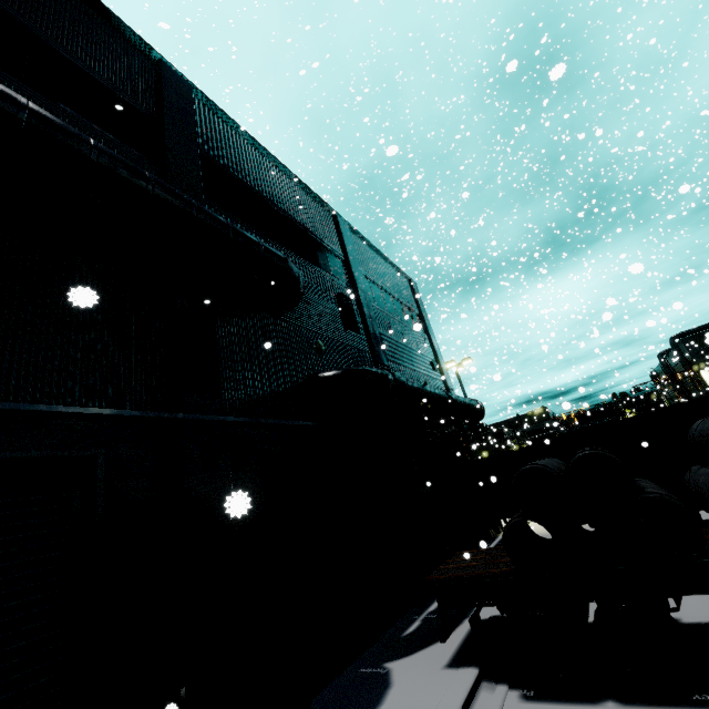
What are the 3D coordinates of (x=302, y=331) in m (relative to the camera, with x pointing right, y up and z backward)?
(-1.49, 0.66, -10.26)

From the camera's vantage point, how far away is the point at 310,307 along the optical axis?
1119 cm

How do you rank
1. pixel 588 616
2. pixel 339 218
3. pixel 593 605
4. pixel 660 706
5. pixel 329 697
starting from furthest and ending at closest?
pixel 339 218 → pixel 593 605 → pixel 588 616 → pixel 329 697 → pixel 660 706

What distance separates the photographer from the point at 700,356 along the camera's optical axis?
58344mm

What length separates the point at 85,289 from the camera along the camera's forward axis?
2.05 metres

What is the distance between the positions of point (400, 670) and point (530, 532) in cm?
363

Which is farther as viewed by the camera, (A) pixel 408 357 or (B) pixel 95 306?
(A) pixel 408 357

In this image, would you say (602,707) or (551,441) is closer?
(602,707)

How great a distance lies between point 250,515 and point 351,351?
683cm

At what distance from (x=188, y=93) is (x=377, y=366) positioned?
396 inches

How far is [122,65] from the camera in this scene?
8.44 m

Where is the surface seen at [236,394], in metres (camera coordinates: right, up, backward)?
(-2.42, -0.83, -7.28)

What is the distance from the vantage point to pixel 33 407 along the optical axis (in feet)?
14.0

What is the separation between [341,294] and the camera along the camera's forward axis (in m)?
13.0

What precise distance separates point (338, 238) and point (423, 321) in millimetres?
8211

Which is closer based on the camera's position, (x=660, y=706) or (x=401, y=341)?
(x=660, y=706)

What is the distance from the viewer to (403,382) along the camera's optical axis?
10.6m

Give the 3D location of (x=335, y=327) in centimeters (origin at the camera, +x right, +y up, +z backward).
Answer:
(-66, 92, -1200)

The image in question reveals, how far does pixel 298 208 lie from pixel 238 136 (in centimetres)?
293

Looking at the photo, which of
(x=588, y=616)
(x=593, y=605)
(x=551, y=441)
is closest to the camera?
(x=588, y=616)

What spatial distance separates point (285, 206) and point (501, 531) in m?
17.5

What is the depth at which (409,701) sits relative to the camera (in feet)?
18.0

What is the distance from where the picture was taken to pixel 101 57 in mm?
7980
